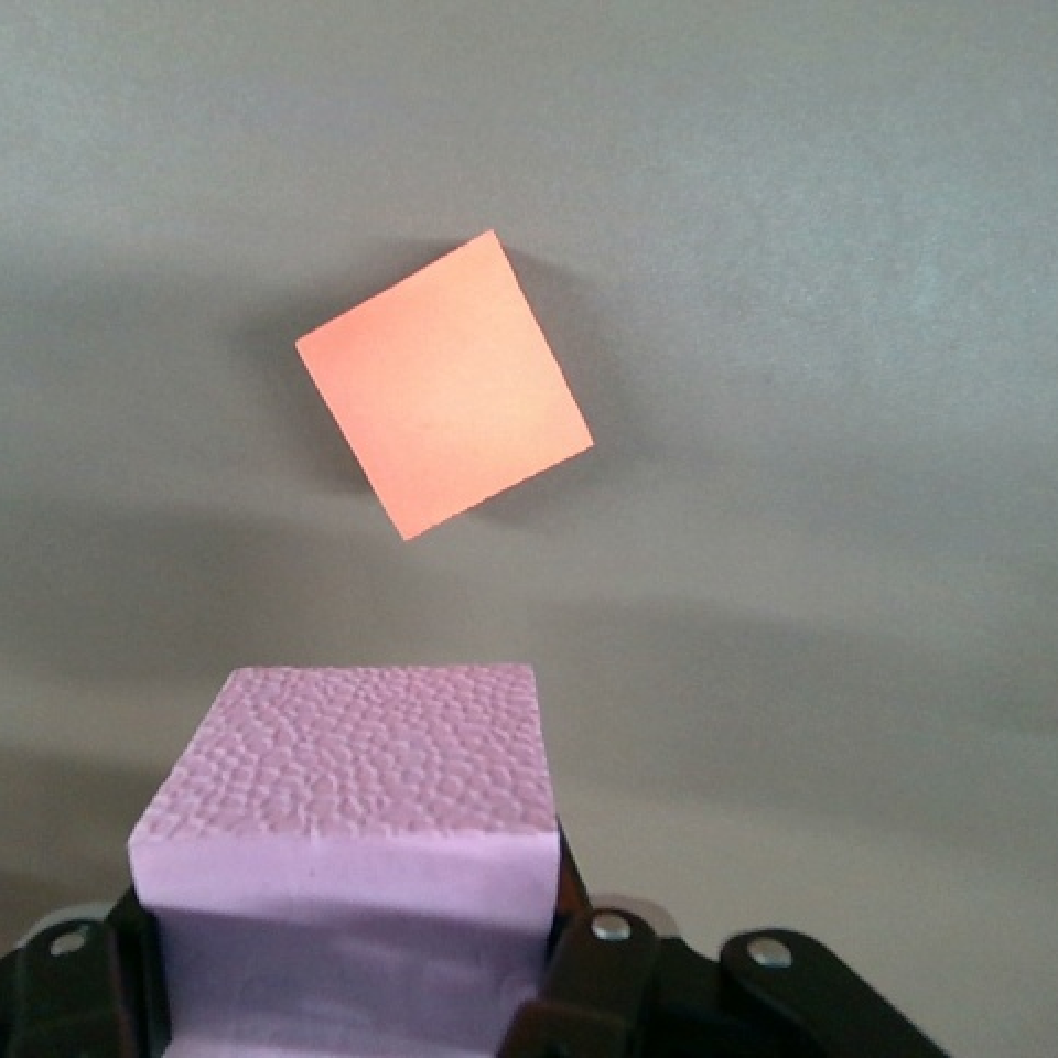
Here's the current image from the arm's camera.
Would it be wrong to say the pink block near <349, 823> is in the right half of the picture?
yes
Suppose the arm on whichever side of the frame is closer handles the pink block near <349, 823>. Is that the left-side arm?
yes
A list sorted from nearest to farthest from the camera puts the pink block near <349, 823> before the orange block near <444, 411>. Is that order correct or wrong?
correct
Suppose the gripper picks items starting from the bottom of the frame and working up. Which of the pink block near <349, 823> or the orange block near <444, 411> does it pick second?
the orange block
